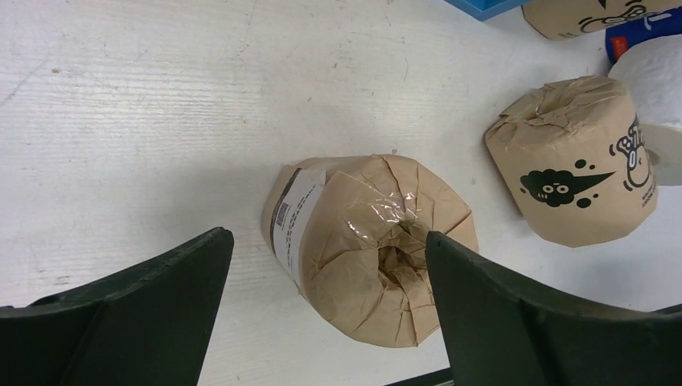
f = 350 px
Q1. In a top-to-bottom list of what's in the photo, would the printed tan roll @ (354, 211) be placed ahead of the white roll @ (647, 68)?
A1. no

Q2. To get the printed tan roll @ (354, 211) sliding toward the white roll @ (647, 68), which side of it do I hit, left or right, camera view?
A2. left

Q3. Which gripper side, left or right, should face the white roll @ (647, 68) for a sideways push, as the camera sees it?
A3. right

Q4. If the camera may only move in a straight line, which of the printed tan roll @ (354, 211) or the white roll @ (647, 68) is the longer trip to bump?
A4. the white roll

